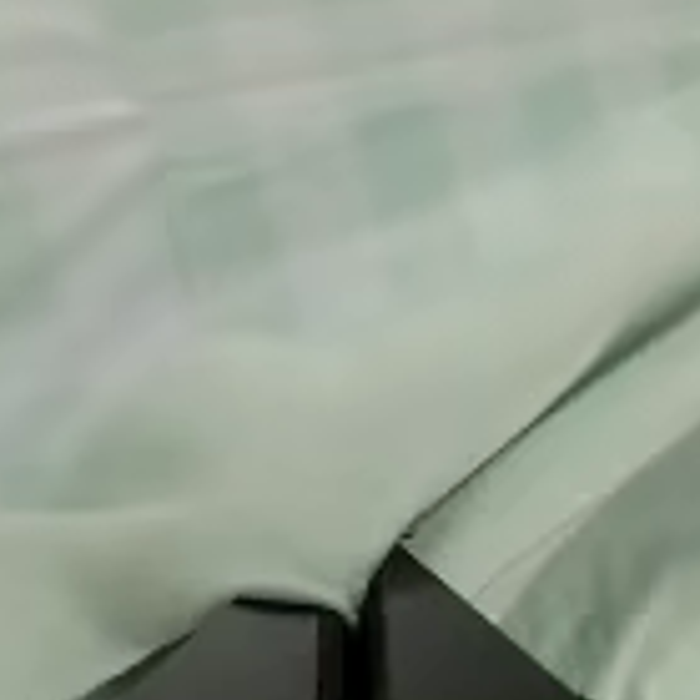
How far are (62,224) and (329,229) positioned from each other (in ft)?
0.302

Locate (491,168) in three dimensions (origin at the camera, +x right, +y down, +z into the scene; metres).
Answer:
(0.052, -0.067, 0.452)

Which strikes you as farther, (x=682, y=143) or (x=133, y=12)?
(x=682, y=143)

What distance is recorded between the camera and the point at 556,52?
18.62 inches

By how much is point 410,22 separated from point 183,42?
0.090 meters

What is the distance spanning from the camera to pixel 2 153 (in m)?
0.363

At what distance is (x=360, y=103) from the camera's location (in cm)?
42.7

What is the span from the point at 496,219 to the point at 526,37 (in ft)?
0.243

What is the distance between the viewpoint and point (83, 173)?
0.375 metres

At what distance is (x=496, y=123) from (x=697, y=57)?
113 mm

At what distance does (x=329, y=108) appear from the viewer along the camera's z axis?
420 millimetres

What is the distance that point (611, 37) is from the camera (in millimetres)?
488

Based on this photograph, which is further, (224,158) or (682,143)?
(682,143)

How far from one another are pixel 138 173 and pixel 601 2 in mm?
213

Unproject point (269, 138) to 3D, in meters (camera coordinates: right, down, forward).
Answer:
(-0.027, -0.071, 0.408)

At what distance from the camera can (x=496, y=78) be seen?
1.499ft

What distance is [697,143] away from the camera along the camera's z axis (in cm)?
50.4

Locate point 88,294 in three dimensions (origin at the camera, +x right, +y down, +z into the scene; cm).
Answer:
(-8.0, -1.7, 37.1)

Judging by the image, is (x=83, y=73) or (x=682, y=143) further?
(x=682, y=143)

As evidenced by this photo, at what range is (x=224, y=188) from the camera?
39.8 centimetres

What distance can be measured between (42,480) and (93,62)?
0.130 m
